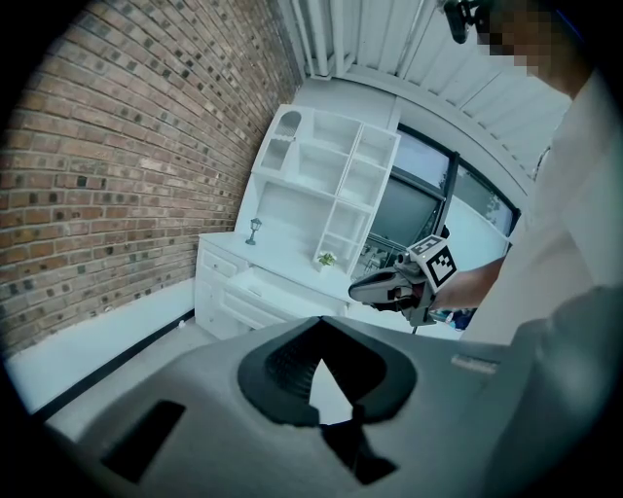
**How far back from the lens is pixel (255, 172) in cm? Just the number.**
104.3

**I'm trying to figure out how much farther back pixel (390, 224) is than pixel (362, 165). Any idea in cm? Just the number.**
63.2

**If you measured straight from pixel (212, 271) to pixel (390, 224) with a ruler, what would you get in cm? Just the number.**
182.0

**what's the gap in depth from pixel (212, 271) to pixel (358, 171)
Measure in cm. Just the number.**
31.7

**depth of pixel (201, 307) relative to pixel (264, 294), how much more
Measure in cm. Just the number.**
16.0

